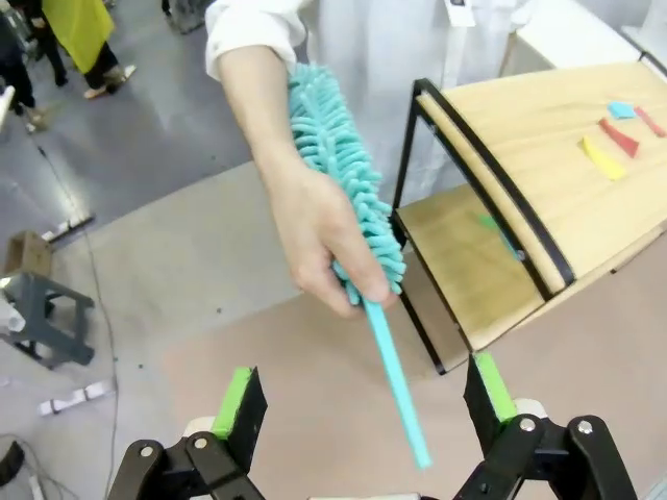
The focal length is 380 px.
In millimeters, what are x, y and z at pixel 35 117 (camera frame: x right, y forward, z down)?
(-2593, 2335, -1194)

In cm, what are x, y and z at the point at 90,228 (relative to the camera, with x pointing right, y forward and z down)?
(-136.4, 176.9, -15.2)

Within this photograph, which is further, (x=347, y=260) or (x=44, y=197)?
(x=44, y=197)

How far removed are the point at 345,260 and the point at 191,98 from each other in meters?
2.417

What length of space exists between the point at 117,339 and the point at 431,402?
1500mm

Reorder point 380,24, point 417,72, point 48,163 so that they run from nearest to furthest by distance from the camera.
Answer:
point 380,24 → point 417,72 → point 48,163

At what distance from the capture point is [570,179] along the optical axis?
26.3 cm

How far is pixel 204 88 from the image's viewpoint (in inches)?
88.53

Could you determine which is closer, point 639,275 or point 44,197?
point 639,275

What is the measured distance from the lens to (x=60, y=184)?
192.7 cm

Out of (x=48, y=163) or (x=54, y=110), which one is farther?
(x=54, y=110)

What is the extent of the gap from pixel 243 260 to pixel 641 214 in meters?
1.555

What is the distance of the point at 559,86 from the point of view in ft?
1.035

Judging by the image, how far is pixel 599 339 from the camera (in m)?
0.532

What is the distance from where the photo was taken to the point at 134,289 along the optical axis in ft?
5.233

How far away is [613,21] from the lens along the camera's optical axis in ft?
4.588

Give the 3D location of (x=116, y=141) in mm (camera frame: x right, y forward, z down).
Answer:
(-1431, 2072, -743)

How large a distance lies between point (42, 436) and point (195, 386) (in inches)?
59.93

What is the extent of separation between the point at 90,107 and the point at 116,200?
44.73 inches

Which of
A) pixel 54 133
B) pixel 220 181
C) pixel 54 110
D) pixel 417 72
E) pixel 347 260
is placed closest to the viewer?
pixel 347 260

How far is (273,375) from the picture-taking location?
1.758 feet

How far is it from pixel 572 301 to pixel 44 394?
205.9 centimetres

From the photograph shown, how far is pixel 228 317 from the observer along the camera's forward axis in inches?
59.92
